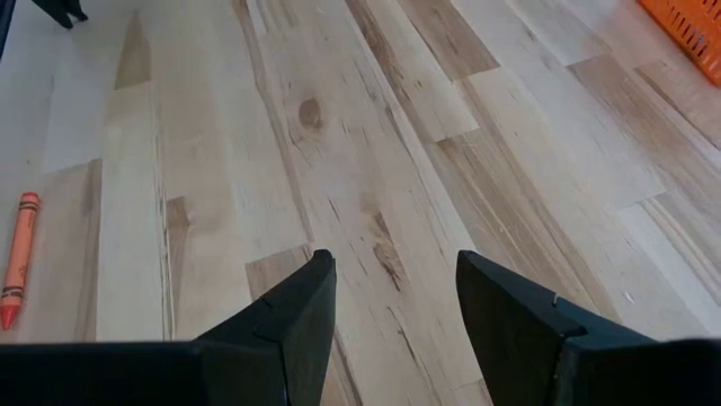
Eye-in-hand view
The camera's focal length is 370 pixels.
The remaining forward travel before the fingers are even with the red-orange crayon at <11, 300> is 8.1 centimeters.
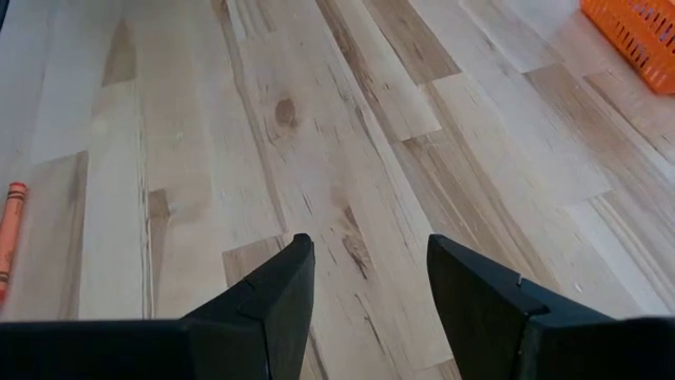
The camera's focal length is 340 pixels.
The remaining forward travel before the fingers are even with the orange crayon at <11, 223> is 10.9 centimeters.
